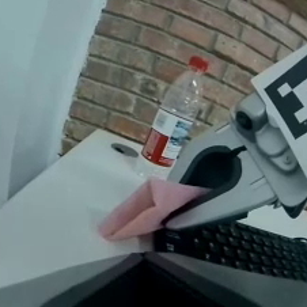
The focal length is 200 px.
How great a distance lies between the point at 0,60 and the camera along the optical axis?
0.29 m

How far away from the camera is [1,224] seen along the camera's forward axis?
151 millimetres

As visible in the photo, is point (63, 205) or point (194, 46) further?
point (194, 46)

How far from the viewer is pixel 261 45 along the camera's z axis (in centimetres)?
49.1

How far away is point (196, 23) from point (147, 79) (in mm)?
195

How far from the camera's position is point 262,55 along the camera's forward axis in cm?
49.9

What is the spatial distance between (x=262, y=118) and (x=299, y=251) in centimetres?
25.1

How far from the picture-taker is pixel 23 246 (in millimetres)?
144

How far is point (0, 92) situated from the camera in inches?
12.33

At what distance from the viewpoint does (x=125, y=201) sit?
18.0 cm

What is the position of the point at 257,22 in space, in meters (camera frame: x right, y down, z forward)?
(0.286, -0.354, 0.473)

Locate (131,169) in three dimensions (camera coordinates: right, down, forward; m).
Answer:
(-0.042, 0.030, 0.385)

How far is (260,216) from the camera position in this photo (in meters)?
0.41

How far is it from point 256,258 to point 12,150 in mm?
456

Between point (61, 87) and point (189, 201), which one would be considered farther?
point (61, 87)

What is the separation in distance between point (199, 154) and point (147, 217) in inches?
3.17

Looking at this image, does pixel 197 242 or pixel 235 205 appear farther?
pixel 197 242
